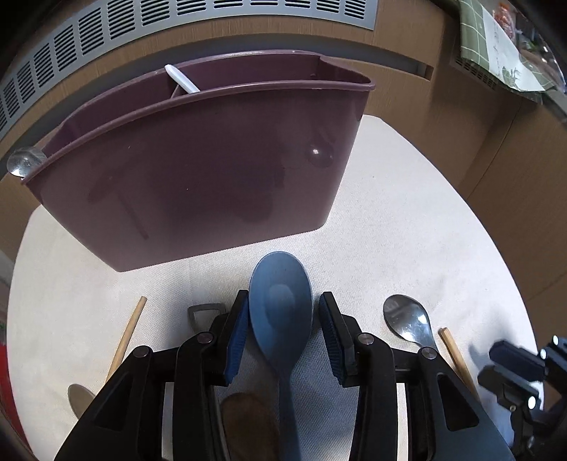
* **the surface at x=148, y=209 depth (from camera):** 8 cm
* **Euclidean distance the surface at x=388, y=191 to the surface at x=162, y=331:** 18 cm
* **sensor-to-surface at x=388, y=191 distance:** 16 cm
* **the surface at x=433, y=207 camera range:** 15 cm
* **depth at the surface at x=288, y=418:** 8 cm
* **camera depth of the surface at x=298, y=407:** 8 cm
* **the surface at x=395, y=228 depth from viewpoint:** 14 cm
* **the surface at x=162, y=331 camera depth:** 10 cm
